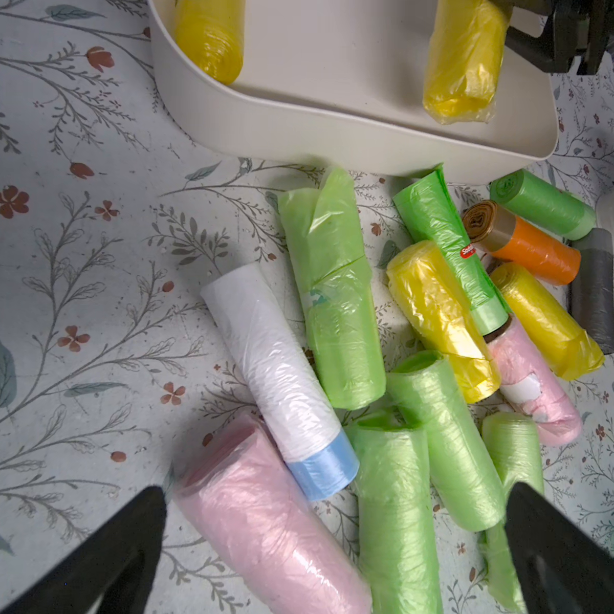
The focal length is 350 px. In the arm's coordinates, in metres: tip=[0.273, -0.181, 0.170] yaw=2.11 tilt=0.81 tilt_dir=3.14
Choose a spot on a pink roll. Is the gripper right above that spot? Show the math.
Pink roll: at (239, 497)
Where the gripper would land: (235, 440)
Error right in the picture ≈ 0.002 m
Error up in the picture ≈ -0.027 m
Picture right, in the arm's axes = (cos(yaw), sin(yaw)) = (cos(2.11), sin(2.11)) = (-0.513, 0.858)
Picture up, in the arm's axes = (-sin(yaw), cos(yaw)) = (-0.858, -0.513)
Move = error right × picture right + error up × picture up = 0.002 × (-0.513, 0.858) + (-0.027) × (-0.858, -0.513) = (0.022, 0.016) m
Goal = tip + move = (0.273, -0.181) + (0.022, 0.016) = (0.295, -0.165) m
Distance to move = √(0.022² + 0.016²) = 0.027 m
Lined up (within 0.02 m)? 0.027 ≥ 0.02, so no
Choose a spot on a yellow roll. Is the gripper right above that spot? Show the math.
Yellow roll: at (423, 286)
Where the gripper would land: (235, 440)
Error right in the picture ≈ 0.143 m
Error up in the picture ≈ 0.100 m
Picture right, in the arm's axes = (cos(yaw), sin(yaw)) = (cos(2.11), sin(2.11)) = (-0.513, 0.858)
Picture up, in the arm's axes = (-sin(yaw), cos(yaw)) = (-0.858, -0.513)
Move = error right × picture right + error up × picture up = 0.143 × (-0.513, 0.858) + 0.100 × (-0.858, -0.513) = (-0.159, 0.071) m
Goal = tip + move = (0.273, -0.181) + (-0.159, 0.071) = (0.114, -0.110) m
Distance to move = √((-0.159)² + 0.071²) = 0.174 m
Lined up (within 0.02 m)? 0.174 ≥ 0.02, so no
